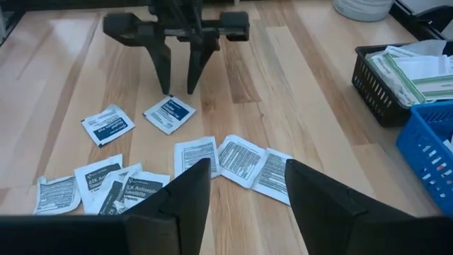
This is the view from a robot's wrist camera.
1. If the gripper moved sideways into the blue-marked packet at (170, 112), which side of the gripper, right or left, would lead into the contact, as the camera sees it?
left
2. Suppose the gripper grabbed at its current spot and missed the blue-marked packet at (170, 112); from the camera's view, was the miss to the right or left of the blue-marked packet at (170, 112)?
right
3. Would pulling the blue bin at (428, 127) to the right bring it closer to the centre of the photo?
no
